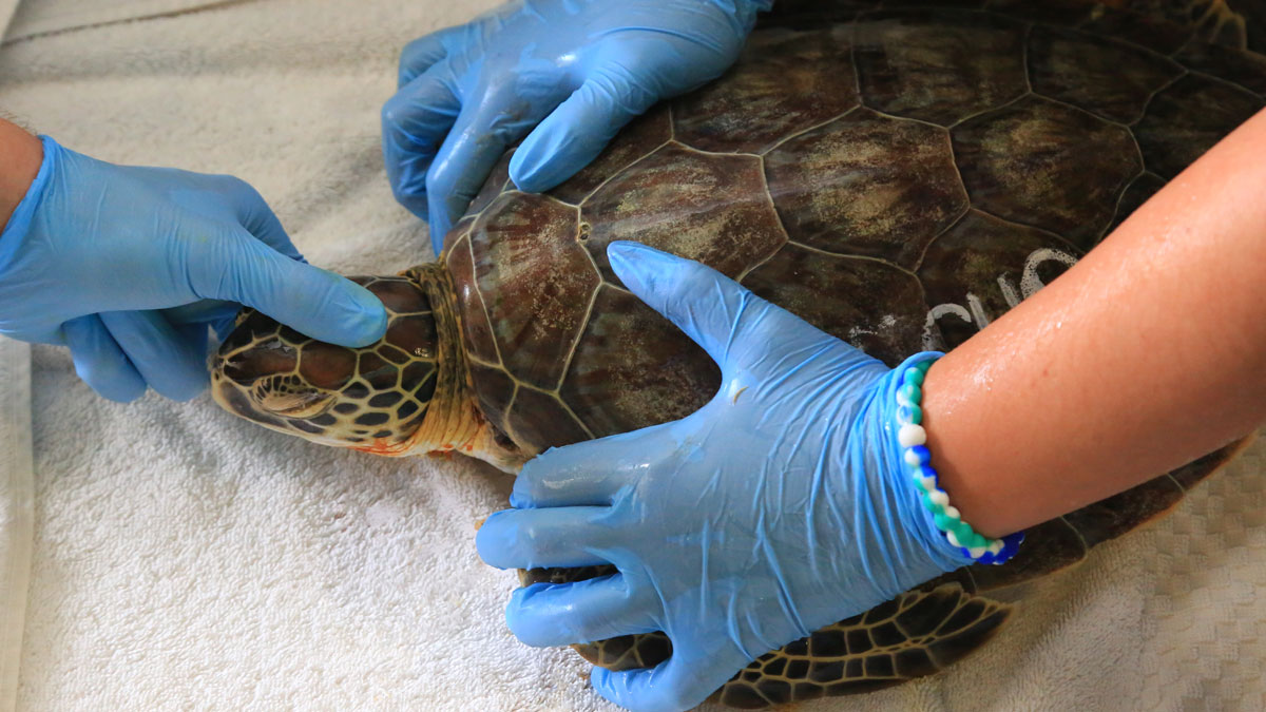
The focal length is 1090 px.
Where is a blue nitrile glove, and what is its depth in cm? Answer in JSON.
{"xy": [724, 501], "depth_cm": 39.7}
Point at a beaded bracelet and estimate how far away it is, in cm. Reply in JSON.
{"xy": [929, 476], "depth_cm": 35.3}
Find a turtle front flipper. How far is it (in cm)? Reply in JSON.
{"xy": [827, 650], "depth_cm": 44.3}
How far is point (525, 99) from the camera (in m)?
0.505
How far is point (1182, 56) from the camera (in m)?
0.474
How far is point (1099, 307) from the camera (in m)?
0.312
